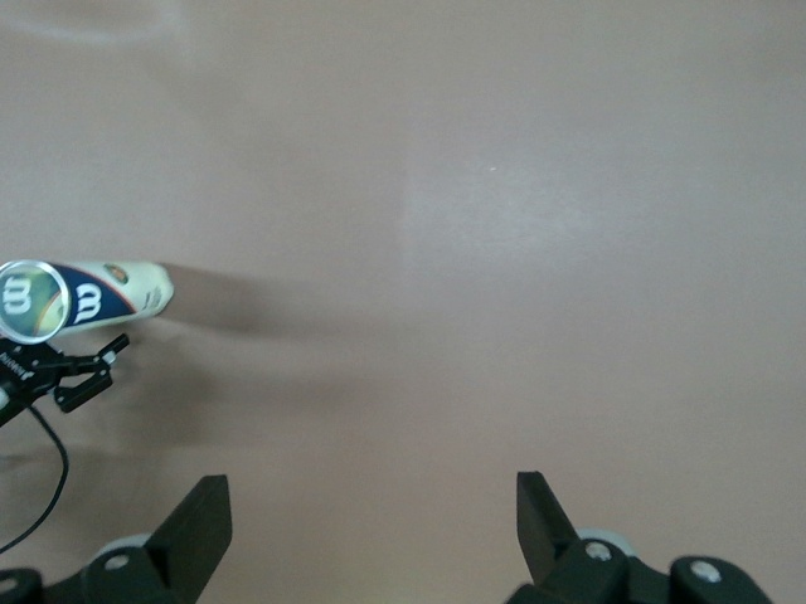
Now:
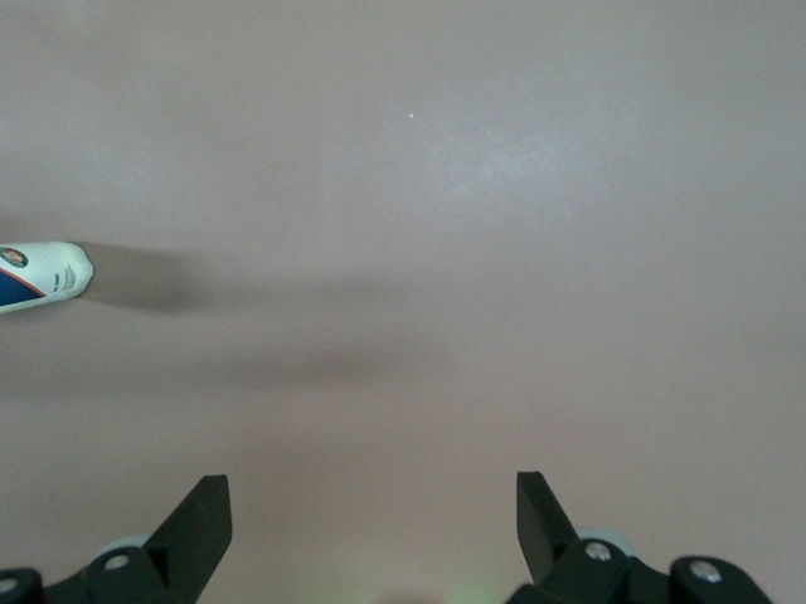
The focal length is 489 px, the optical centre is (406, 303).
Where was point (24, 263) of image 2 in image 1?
[125, 280]
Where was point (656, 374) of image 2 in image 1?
[710, 429]
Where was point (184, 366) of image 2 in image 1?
[250, 390]
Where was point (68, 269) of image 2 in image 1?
[157, 289]
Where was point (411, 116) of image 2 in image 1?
[492, 169]
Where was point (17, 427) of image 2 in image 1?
[77, 439]
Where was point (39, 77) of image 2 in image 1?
[150, 110]
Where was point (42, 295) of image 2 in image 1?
[133, 311]
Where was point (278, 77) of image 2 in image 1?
[372, 125]
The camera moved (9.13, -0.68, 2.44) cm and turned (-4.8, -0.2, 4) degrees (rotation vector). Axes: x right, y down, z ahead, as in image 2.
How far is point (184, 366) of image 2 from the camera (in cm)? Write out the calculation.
Same point in image 1: (250, 390)
Lens distortion: small
Corrected for the turn = (250, 390) rotated by (4.8, 0.2, -4) degrees = (259, 359)
Parallax in x = 259 − 184 = 75 px
Pixels from centre = 259 − 406 = -147 px
Depth = (focal length × move right − pixels from centre × move ahead) ÷ parallax = (489 × 9.13 − (-147) × 2.44) ÷ 75 = (4464.57 − (-358.68)) ÷ 75 = 4823.25 ÷ 75 = 64.3 cm
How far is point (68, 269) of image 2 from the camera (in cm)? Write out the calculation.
Same point in image 1: (157, 289)
Lens distortion: small
Corrected for the turn = (157, 289) rotated by (4.8, 0.2, -4) degrees = (156, 265)
Parallax in x = 156 − 68 = 88 px
Pixels from centre = 156 − 406 = -250 px
Depth = (focal length × move right − pixels from centre × move ahead) ÷ parallax = (489 × 9.13 − (-250) × 2.44) ÷ 88 = (4464.57 − (-610)) ÷ 88 = 5074.57 ÷ 88 = 57.7 cm
